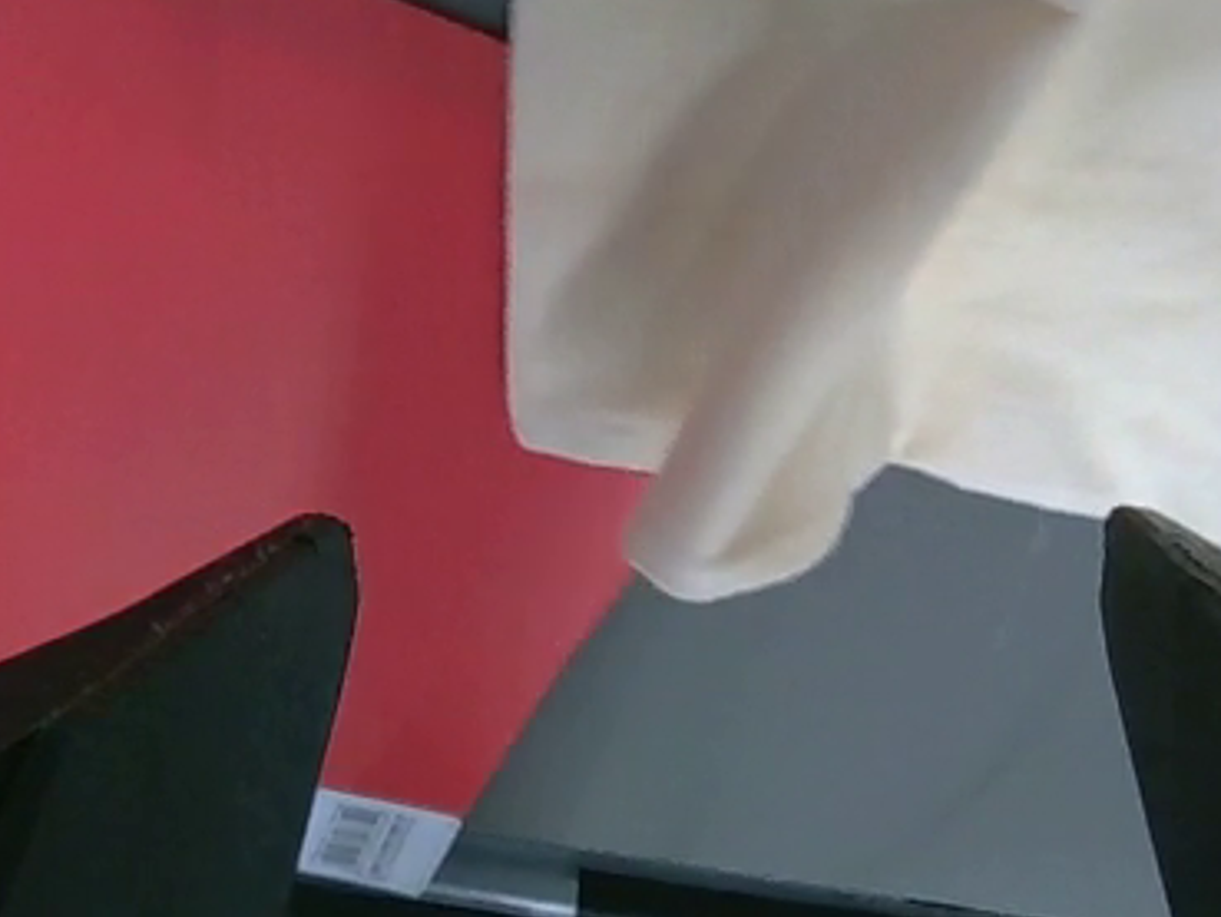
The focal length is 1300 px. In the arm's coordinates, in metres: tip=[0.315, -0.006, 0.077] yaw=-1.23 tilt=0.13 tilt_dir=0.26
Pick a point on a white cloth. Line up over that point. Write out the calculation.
White cloth: pixel (1126, 44)
Going straight down, the gripper lands at: (719, 246)
Error right in the picture: about 0.052 m
Error up in the picture: about 0.036 m
Picture right, in the arm's axes = (cos(yaw), sin(yaw)) = (cos(-1.23), sin(-1.23)) = (0.334, -0.942)
Picture up, in the arm's axes = (-sin(yaw), cos(yaw)) = (0.942, 0.334)
Move = error right * picture right + error up * picture up = 0.052 * (0.334, -0.942) + 0.036 * (0.942, 0.334) = (0.051, -0.037) m
Goal = tip + move = (0.315, -0.006) + (0.051, -0.037) = (0.366, -0.043) m
Length of the move = sqrt(0.051^2 + (-0.037)^2) = 0.063 m
Lined up before moving (within 0.02 m)? 0.063 >= 0.02, so no
